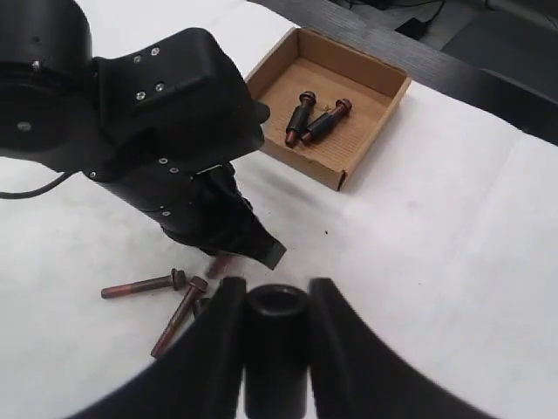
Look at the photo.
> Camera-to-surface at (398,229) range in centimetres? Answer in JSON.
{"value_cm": 43.1}
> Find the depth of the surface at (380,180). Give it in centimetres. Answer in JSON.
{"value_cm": 45.9}
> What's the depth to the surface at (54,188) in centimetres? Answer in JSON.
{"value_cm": 44.7}
